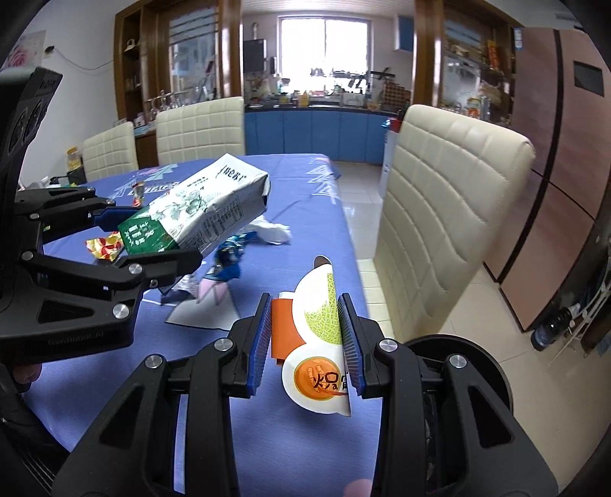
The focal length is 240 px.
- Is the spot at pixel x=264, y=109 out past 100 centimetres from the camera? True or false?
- true
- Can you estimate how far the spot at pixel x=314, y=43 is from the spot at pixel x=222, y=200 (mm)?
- Around 3786 millimetres, point to point.
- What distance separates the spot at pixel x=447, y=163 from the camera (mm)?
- Roughly 340 millimetres from the viewpoint.
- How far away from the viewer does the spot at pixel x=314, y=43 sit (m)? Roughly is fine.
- Its depth is about 2.51 metres.
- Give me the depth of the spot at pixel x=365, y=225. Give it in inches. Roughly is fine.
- The depth is 72 inches.
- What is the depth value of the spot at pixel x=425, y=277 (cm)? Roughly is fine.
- The camera is 38 centimetres from the spot at pixel x=425, y=277.
